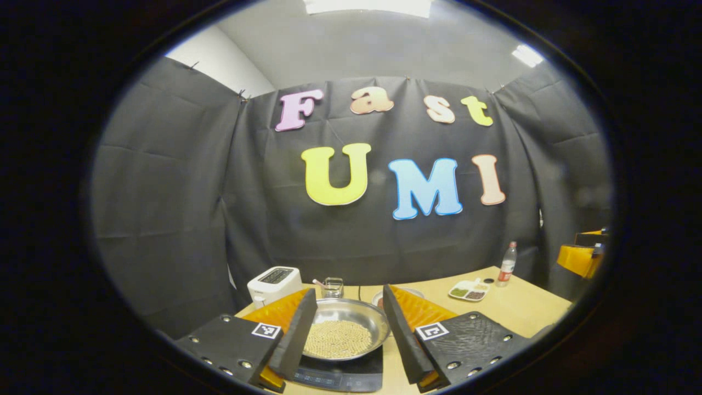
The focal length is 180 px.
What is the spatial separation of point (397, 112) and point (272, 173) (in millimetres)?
816

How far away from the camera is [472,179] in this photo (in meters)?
0.81

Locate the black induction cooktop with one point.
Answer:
(340, 376)

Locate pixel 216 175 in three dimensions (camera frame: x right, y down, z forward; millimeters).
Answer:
(-801, -174, 805)

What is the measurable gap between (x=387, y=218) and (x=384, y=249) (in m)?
0.18

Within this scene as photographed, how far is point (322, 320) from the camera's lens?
437mm

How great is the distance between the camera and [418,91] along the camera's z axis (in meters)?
0.89

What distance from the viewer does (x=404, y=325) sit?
74 millimetres

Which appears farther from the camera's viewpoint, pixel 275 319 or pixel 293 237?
pixel 293 237

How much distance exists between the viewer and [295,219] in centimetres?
86.1

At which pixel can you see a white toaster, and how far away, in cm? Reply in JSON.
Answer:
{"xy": [274, 282], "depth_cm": 51.0}

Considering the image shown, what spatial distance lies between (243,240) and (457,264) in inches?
47.75

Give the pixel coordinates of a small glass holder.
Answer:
[332,286]

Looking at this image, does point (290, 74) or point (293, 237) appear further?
point (290, 74)

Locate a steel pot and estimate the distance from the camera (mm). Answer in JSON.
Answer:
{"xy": [342, 329], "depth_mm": 390}

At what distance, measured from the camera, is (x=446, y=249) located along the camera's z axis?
80.1cm

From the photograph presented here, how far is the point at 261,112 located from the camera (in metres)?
0.95

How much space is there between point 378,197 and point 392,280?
498 mm

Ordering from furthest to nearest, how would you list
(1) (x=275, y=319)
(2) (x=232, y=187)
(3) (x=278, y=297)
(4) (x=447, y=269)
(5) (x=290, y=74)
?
(5) (x=290, y=74)
(2) (x=232, y=187)
(4) (x=447, y=269)
(3) (x=278, y=297)
(1) (x=275, y=319)

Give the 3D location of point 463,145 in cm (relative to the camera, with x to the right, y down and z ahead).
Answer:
(65.0, -36.6, 82.5)

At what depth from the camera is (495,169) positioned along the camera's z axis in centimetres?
78.9
